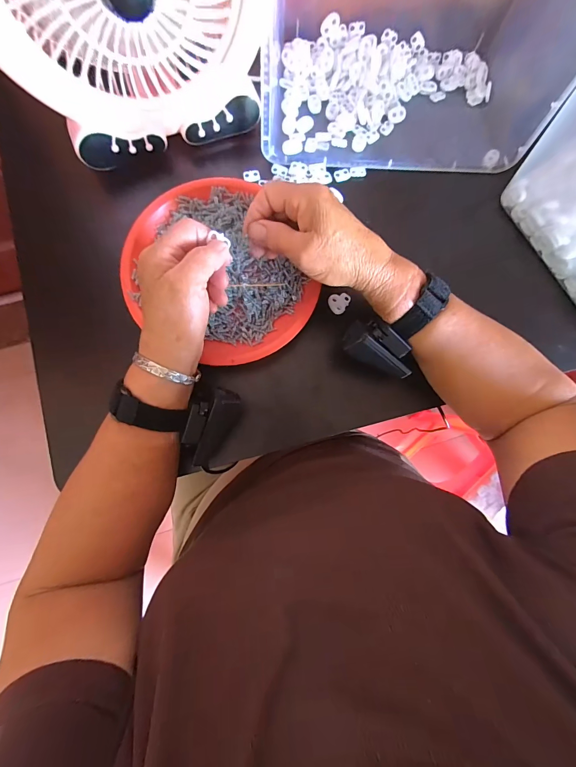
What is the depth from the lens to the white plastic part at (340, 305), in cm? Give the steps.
Opposite edges: (327, 301), (351, 301)
Actual size across the line of sight ≈ 2.6 cm
Size in pixels = 351 - 327 = 24 px
Focal length ≈ 330 px
Distance from the camera = focal length × actual size / size in pixels = 330 × 2.6 / 24 = 35.8 cm
